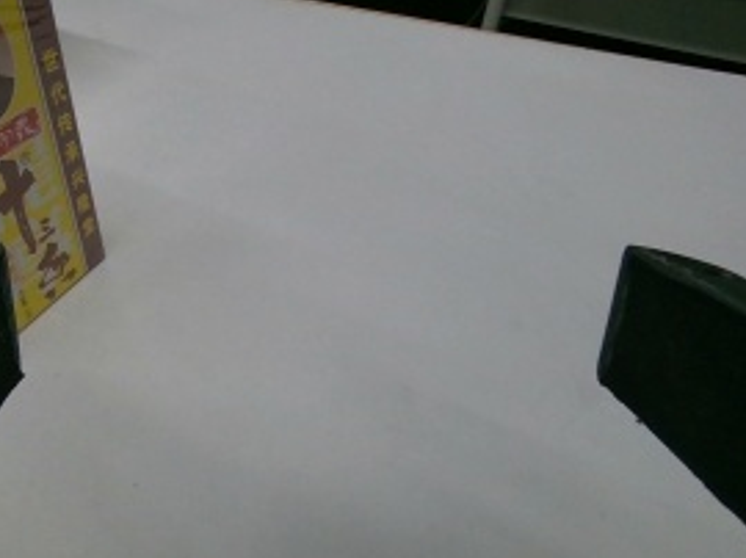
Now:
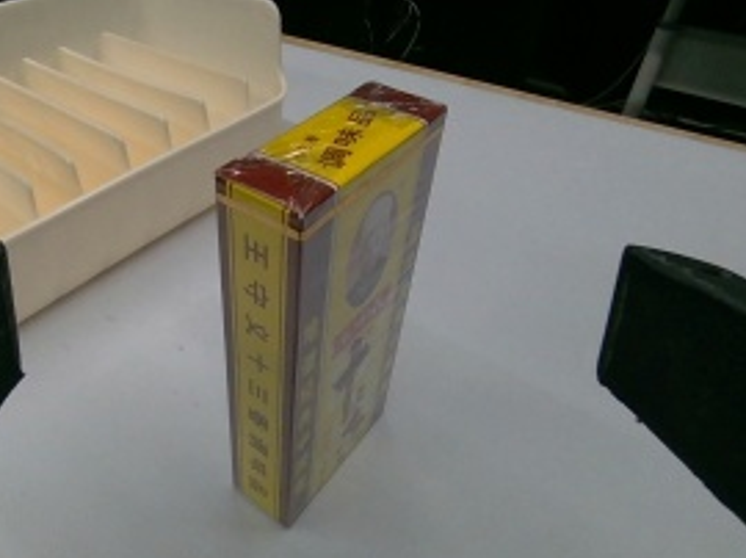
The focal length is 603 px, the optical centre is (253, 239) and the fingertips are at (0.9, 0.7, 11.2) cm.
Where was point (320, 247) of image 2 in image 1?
out of view
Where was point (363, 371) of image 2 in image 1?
[37, 200]
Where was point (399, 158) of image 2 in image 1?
out of view
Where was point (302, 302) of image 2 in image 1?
out of view
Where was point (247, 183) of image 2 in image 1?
out of view
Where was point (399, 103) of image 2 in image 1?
out of view
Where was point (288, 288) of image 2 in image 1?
out of view
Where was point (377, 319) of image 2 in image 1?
[30, 145]
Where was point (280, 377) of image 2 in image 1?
out of view
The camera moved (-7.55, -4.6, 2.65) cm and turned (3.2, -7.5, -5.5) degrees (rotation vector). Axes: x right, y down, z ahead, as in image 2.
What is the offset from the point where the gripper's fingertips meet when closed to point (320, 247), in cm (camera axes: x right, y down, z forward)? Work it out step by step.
In image 1: out of view, so can't triangulate
Depth ≈ 12.1 cm
Right of the camera = (x - centre x) · depth / focal length = (320 - 253) · 12.1 / 603 = 1.3 cm
Down from the camera = (y - centre y) · depth / focal length = (247 - 239) · 12.1 / 603 = 0.2 cm
Offset = (right, down, depth) - fingertips = (1.3, 0.2, 12.1) - (0.9, 0.7, 11.2) = (0.4, -0.5, 0.9) cm
Between the fingers? maybe
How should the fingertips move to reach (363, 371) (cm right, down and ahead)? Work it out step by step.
In image 1: (37, 200)
Lens distortion: small
Without the rotation = (37, 200) rotated by (-3.2, 7.5, 5.5) degrees = (126, 219)
Shift in x = 126 - 363 = -237 px
Pixels from centre = 126 - 253 = -127 px
Depth = (focal length · move right - pixels from centre · move ahead) / shift = (603 · (-7.55) - (-127) · 2.65) / (-237) = (-4552.65 - (-336.55)) / (-237) = -4216.1 / (-237) = 17.8 cm
Right of the camera = (x - centre x) · depth / focal length = (363 - 253) · 17.8 / 603 = 3.2 cm
Down from the camera = (y - centre y) · depth / focal length = (371 - 239) · 17.8 / 603 = 3.9 cm
Offset = (right, down, depth) - fingertips = (3.2, 3.9, 17.8) - (0.9, 0.7, 11.2) = (2.3, 3.2, 6.6) cm
Between the fingers? no
